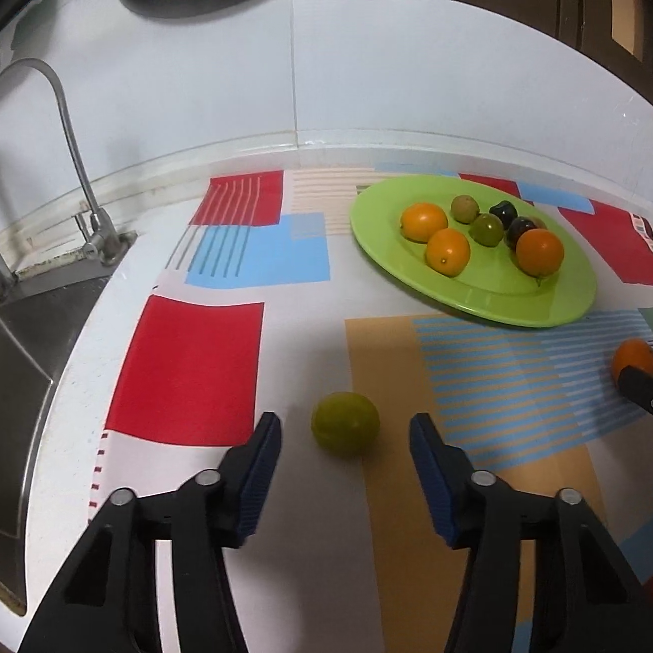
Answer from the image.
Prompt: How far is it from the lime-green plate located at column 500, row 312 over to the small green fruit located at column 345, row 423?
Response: It's about 11.7 cm.

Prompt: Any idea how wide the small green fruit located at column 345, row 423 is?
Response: Maybe 3.0 cm.

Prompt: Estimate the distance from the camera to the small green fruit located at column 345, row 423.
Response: That's 12.1 cm.

